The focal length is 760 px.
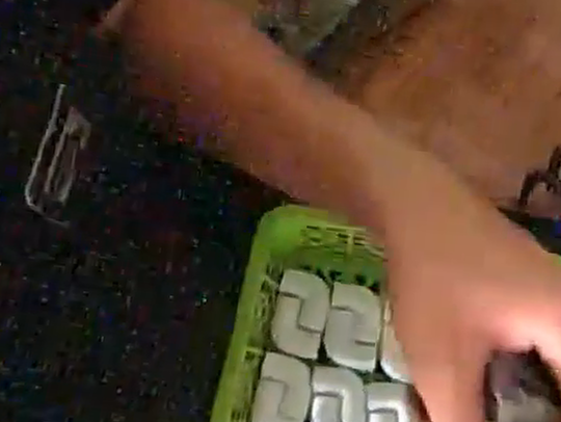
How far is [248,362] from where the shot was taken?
0.52 m

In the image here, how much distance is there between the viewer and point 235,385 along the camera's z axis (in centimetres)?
50.5

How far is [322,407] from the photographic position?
1.790ft

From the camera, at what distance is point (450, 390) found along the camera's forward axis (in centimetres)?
30.5

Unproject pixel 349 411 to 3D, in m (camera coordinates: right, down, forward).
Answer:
(0.049, 0.139, 0.541)

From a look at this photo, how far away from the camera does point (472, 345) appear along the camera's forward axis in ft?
1.01

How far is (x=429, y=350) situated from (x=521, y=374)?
0.128 feet

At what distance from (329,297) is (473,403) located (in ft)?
0.86

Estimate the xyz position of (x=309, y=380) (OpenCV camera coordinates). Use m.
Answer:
(0.021, 0.121, 0.552)

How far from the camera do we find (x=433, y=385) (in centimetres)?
30.8

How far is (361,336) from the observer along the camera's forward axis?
54.8 cm

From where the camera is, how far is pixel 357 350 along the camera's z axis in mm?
545

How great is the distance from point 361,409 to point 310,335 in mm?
62

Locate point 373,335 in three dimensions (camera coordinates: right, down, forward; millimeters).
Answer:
(67, 89, 547)

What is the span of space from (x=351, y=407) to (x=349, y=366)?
1.10 inches

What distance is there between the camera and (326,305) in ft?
1.82
